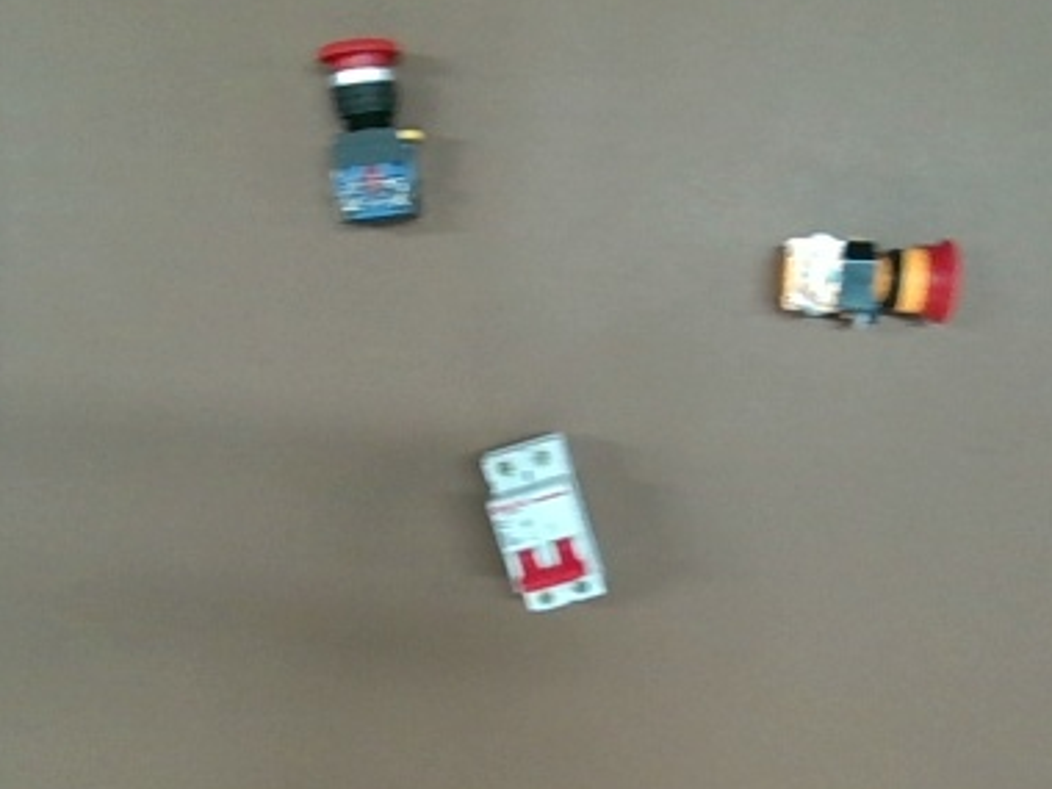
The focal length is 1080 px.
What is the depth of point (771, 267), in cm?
51.1
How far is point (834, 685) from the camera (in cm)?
55.3
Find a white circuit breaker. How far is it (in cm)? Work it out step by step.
Location: (538, 519)
Edge pixels: (517, 443), (565, 604)
Span in the image = sqrt((565 - 517)^2 + (604 - 443)^2) = 168 px
Actual span: about 7.8 cm
Depth = focal length * actual span / span in the image = 1080 * 7.8 / 168 = 50.1 cm
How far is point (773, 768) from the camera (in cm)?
56.4
